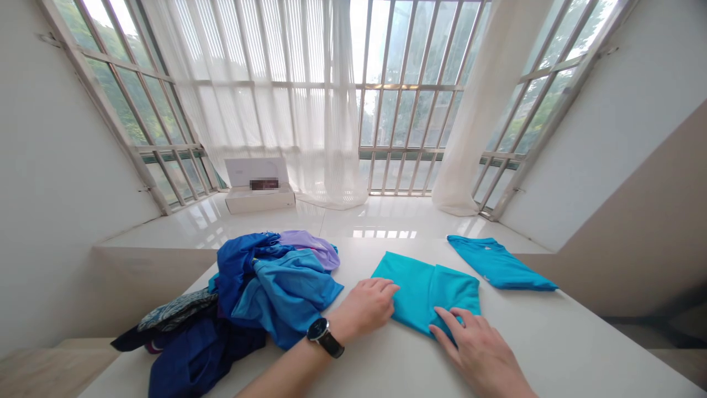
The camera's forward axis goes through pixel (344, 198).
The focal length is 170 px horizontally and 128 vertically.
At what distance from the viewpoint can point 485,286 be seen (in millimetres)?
428

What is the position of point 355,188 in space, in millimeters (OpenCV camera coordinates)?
(73, -85, 1114)

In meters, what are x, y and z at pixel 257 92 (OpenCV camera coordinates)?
(-0.457, -0.733, 0.901)

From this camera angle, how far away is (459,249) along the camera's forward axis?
55.4 cm

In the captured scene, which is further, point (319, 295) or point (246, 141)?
point (246, 141)

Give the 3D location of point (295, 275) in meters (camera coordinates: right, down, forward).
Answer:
(-0.097, 0.199, 0.334)

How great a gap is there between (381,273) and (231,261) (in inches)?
13.68

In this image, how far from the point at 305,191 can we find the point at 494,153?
1.14 metres

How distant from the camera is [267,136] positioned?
1036mm

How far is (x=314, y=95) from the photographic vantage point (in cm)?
91.1

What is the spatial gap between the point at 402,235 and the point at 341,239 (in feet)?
1.75

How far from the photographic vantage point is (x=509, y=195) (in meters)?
0.84

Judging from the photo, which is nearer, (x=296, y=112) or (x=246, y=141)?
(x=296, y=112)

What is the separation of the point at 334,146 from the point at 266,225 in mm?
984

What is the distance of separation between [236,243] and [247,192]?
828 millimetres

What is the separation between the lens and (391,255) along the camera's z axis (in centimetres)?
50.7

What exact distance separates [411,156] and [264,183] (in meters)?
0.99

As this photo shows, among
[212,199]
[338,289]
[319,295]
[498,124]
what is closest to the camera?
[319,295]

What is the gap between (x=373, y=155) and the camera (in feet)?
3.67

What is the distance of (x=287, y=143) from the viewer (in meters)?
1.07

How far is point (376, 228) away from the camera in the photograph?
1.46 meters

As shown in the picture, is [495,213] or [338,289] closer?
[338,289]

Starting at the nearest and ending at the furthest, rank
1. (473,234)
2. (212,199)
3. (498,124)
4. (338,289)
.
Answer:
1. (338,289)
2. (498,124)
3. (473,234)
4. (212,199)
